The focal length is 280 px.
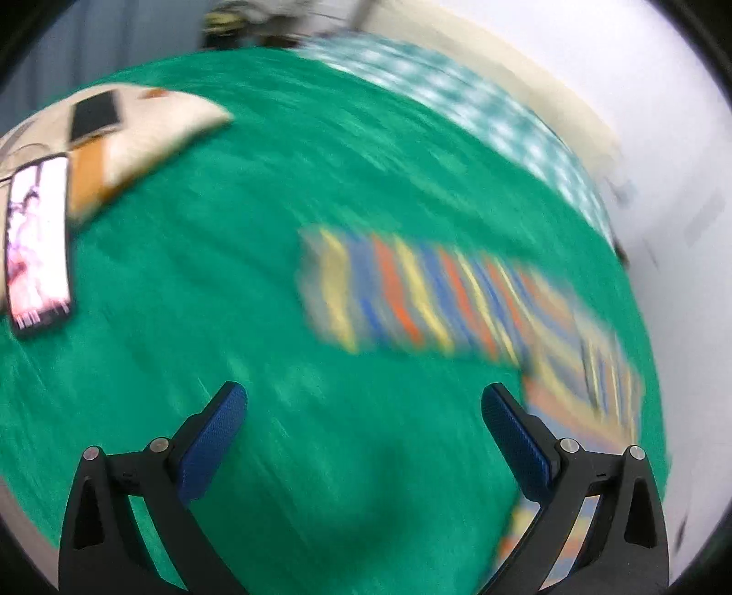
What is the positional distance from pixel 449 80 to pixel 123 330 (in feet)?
4.669

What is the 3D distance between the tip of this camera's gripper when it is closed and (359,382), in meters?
0.066

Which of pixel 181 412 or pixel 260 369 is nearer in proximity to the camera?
pixel 181 412

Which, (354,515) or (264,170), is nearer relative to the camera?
(354,515)

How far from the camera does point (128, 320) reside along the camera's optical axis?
15.0cm

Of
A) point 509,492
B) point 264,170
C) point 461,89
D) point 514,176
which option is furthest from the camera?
point 461,89

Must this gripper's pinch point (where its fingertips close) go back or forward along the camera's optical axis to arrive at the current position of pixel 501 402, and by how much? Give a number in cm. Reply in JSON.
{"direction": "back", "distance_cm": 3.8}

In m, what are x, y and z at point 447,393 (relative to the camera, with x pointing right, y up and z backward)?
(0.069, -0.072, -0.214)

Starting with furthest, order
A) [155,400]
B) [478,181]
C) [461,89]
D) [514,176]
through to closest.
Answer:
[461,89] → [514,176] → [478,181] → [155,400]

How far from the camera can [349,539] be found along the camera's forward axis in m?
0.131

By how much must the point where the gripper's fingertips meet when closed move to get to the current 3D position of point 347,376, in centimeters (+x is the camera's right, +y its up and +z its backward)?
(-1.0, -1.6, -6.1)

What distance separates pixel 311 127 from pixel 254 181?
0.179m

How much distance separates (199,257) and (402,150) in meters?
0.379

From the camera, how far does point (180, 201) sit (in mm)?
219

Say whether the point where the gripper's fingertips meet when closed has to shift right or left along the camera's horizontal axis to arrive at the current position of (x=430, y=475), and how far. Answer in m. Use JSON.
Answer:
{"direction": "right", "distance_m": 0.049}

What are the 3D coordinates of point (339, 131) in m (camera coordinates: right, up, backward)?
(-0.036, 0.275, -0.390)

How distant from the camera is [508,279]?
33.0 centimetres

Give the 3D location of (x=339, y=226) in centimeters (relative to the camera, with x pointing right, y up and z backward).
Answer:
(-2.2, 7.5, -26.4)

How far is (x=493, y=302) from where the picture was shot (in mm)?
288

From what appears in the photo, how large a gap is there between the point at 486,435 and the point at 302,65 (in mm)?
1001

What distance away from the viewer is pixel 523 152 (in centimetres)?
89.8

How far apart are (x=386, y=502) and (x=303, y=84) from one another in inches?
29.33

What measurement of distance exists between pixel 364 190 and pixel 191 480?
319 mm

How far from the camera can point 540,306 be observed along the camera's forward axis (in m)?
0.330

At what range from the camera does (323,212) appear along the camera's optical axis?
26.9cm

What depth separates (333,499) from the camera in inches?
5.65

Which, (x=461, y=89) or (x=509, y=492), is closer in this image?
(x=509, y=492)
